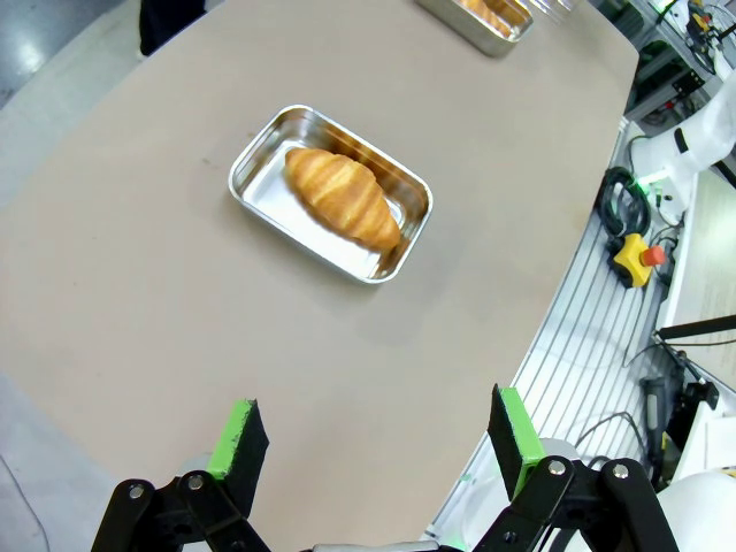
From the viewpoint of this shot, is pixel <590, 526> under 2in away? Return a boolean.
false

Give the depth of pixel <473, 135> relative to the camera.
20.5in

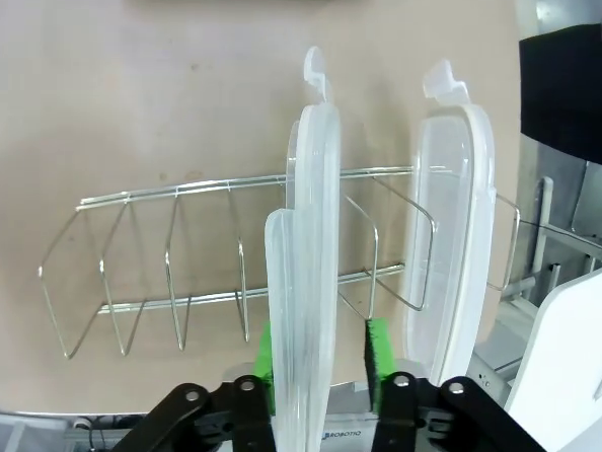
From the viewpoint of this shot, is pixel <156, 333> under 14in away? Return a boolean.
true

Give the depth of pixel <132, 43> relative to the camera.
8.6in

